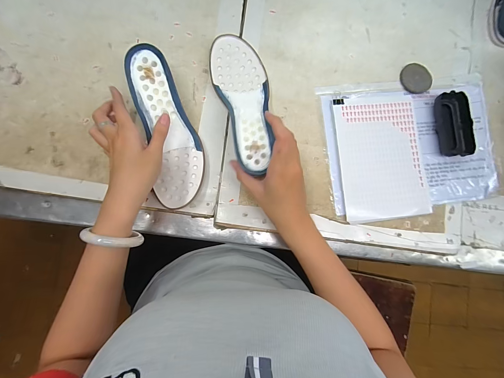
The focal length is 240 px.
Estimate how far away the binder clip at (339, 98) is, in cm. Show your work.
Edges: (339, 90), (339, 105)
Physical span: about 2.6 cm
Span in the image = 105 - 90 = 15 px
Depth = focal length * physical span / span in the image = 240 * 2.6 / 15 = 41.6 cm
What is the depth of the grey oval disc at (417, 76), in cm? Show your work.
Edges: (399, 78), (432, 78)
Physical span: about 6.1 cm
Span in the image = 432 - 399 = 33 px
Depth = focal length * physical span / span in the image = 240 * 6.1 / 33 = 44.4 cm
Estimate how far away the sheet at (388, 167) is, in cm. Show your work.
Edges: (374, 96), (389, 219)
Physical span: about 21.5 cm
Span in the image = sqrt((389 - 374)^2 + (219 - 96)^2) = 124 px
Depth = focal length * physical span / span in the image = 240 * 21.5 / 124 = 41.6 cm
